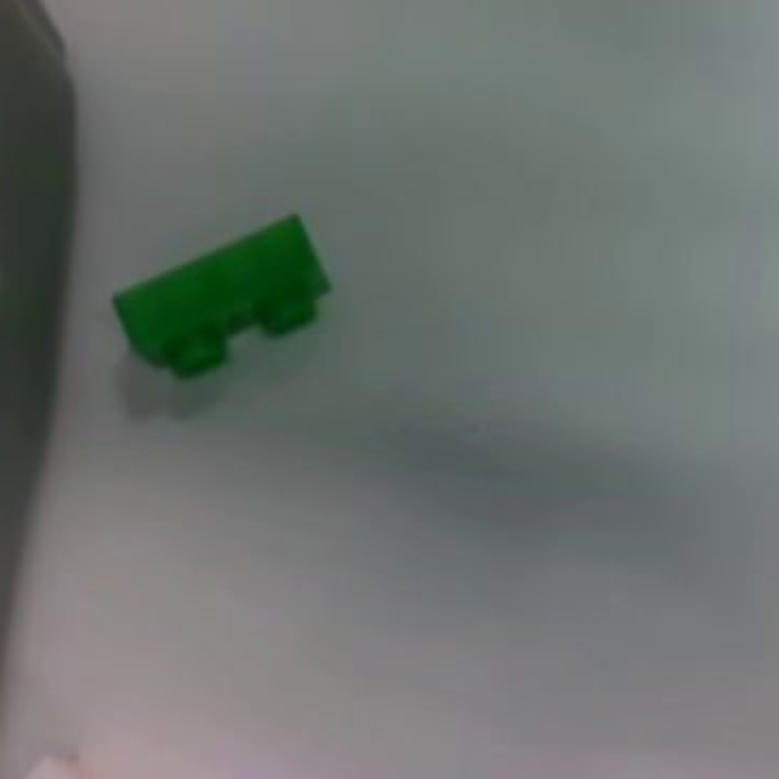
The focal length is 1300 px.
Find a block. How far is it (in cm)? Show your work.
Pixel: (223, 296)
Edges: (130, 346), (319, 261)
Span in pixels = √((319 − 130)² + (346 − 261)²) = 207 px
Actual span ≈ 3.1 cm
Distance from the camera = focal length × actual span / span in pixels = 1300 × 3.1 / 207 = 19.5 cm
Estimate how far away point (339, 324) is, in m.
0.214
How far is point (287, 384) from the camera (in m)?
0.211
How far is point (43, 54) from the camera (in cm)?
19.7
